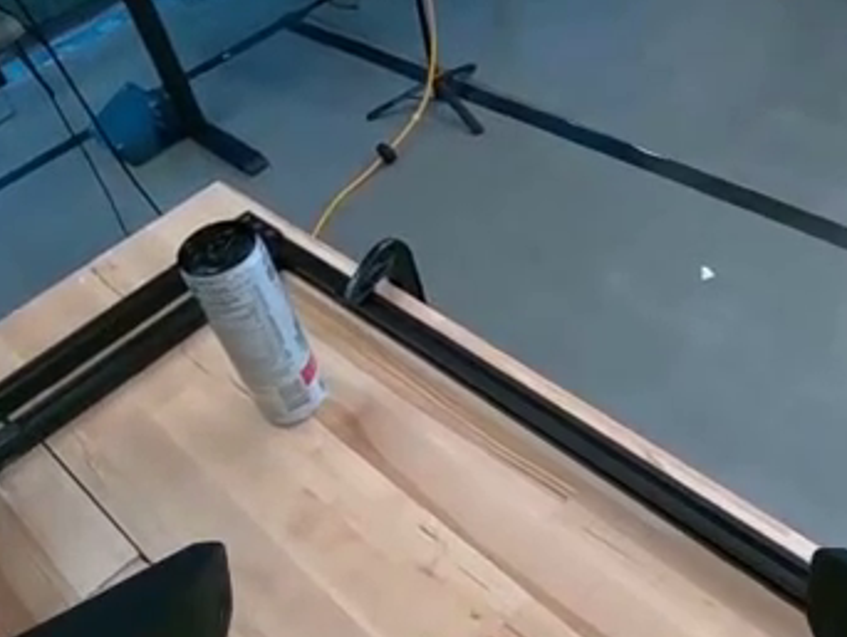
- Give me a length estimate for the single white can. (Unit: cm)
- 16.2 cm.
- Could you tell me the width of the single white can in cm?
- 5.6 cm.
